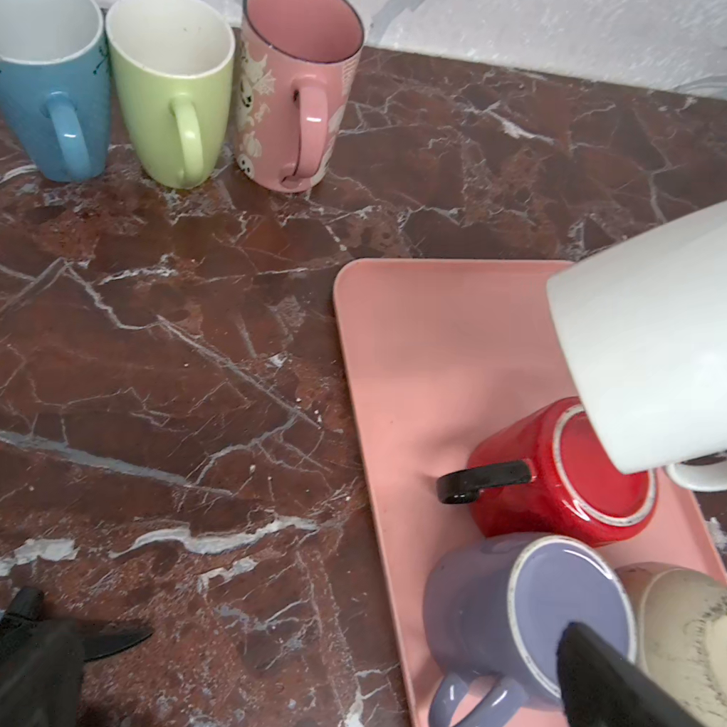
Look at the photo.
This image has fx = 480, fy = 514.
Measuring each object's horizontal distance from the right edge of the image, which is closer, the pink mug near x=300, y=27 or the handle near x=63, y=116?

the pink mug

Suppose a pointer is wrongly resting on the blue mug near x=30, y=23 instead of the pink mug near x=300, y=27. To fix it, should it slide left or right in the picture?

right

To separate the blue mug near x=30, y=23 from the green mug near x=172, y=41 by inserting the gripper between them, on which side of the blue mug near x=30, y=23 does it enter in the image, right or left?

right

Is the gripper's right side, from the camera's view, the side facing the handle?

no

